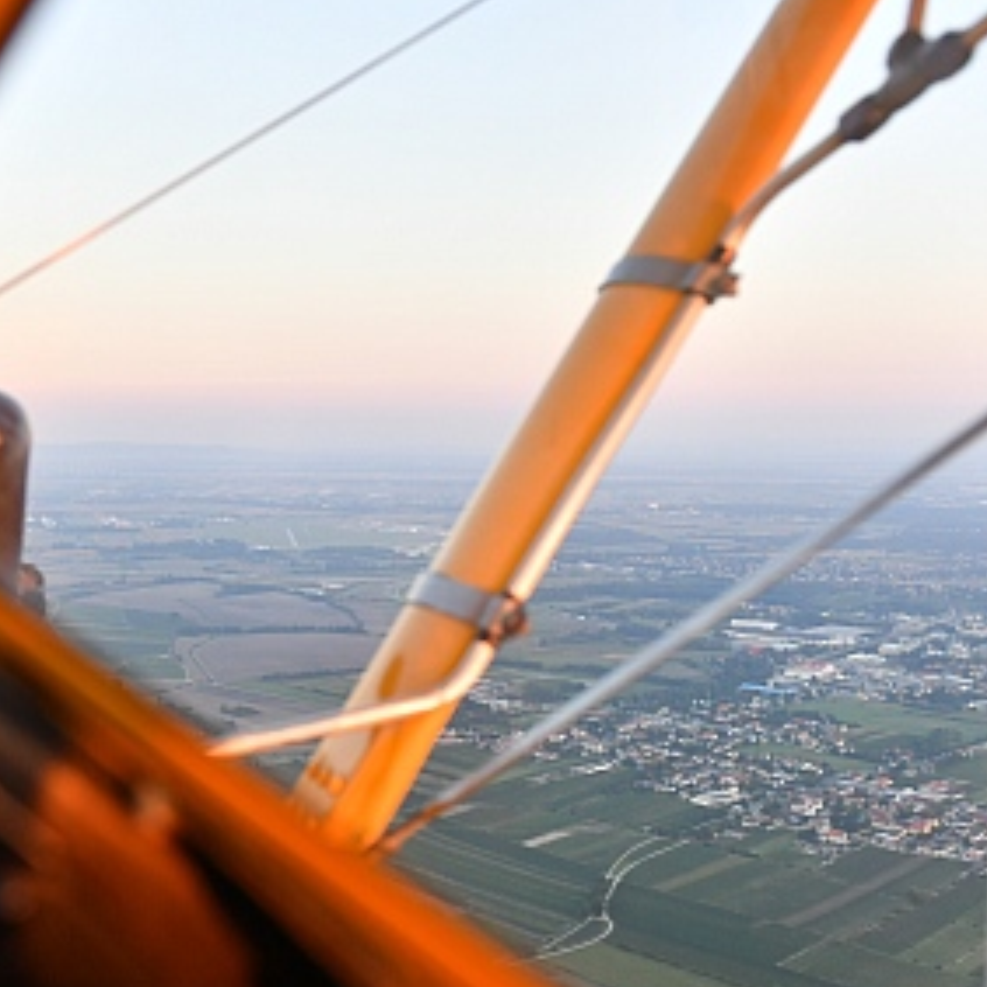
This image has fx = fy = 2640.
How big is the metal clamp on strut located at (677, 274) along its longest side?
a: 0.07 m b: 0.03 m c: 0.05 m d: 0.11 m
a
